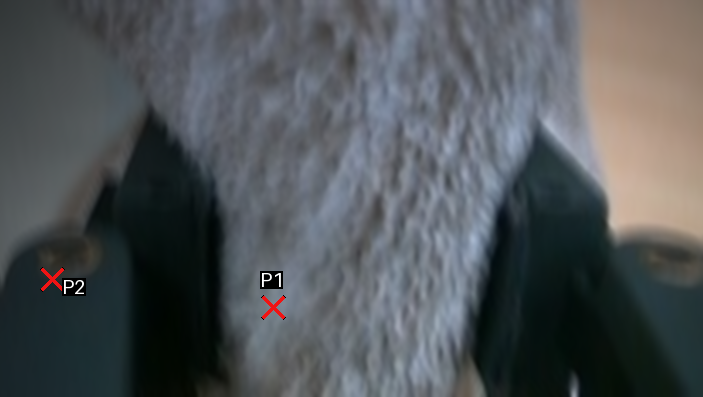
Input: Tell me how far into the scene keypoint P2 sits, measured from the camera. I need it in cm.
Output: Somewhere near 6.8 cm.
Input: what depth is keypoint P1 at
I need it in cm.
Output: The camera is 8.3 cm from keypoint P1.
